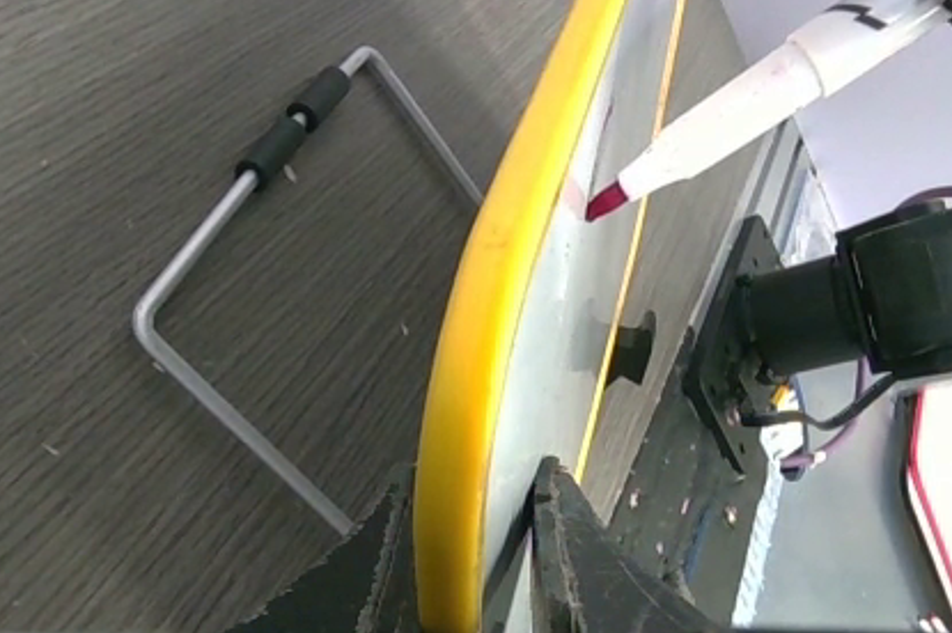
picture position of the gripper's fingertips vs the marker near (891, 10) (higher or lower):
Lower.
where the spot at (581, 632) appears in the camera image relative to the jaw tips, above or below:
Below.
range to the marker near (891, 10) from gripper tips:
9.2 centimeters.
